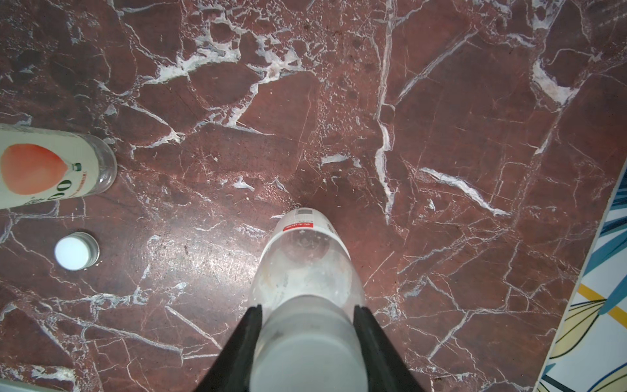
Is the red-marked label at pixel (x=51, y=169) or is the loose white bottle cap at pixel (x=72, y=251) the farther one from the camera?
the loose white bottle cap

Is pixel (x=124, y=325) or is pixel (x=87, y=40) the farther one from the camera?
pixel (x=124, y=325)

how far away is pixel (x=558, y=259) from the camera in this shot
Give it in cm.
I'd say 29.0 cm.

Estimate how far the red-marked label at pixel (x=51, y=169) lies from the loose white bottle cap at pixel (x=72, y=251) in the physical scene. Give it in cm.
My estimate is 11.8 cm.

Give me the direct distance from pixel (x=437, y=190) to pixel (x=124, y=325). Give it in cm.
Just about 42.5 cm.

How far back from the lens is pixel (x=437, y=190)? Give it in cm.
Looks like 27.4 cm.

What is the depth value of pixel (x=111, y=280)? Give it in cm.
27.1 cm or so.

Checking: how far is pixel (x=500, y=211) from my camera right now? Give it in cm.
Close to 28.0 cm.

